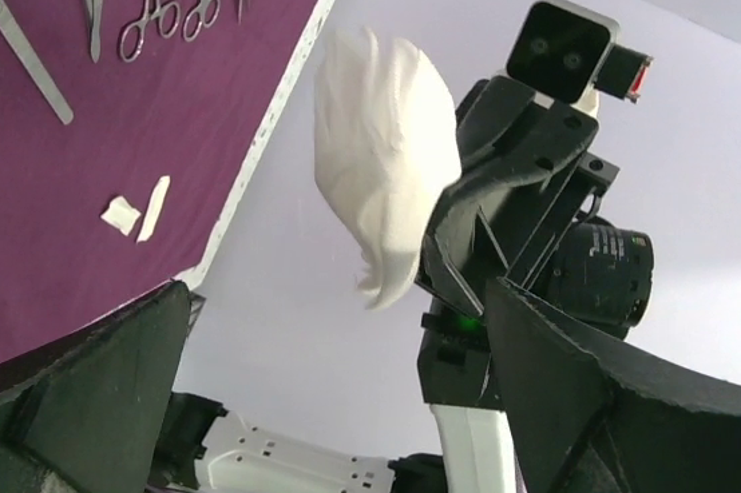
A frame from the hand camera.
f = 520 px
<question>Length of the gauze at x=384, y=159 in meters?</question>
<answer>The actual length of the gauze at x=384, y=159 is close to 0.072 meters.</answer>
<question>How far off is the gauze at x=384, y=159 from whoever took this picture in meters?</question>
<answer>From where the picture was taken, the gauze at x=384, y=159 is about 0.124 meters away.</answer>
